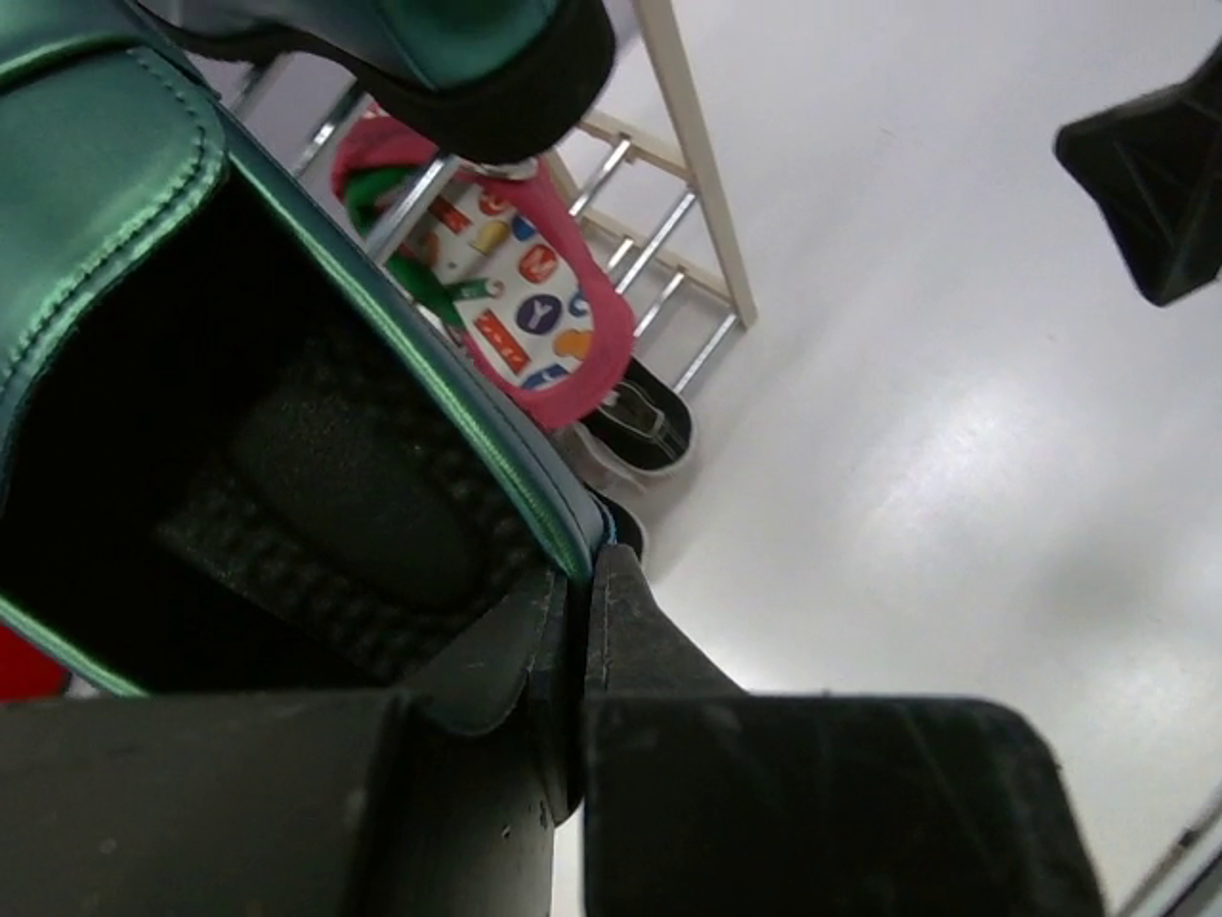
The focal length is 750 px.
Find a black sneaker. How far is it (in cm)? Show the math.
Position in the image: (642, 425)
Edges: (618, 459), (673, 393)
Size in the image = sqrt((673 - 618)^2 + (459 - 393)^2) = 86 px
Physical size: about 6.1 cm
Distance from the camera = focal length * physical size / size in the image = 750 * 6.1 / 86 = 53.2 cm
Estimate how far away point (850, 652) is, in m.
0.52
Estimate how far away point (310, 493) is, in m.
0.17
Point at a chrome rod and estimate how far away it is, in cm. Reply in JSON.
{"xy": [392, 228], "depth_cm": 27.5}
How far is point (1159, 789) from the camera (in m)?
0.45
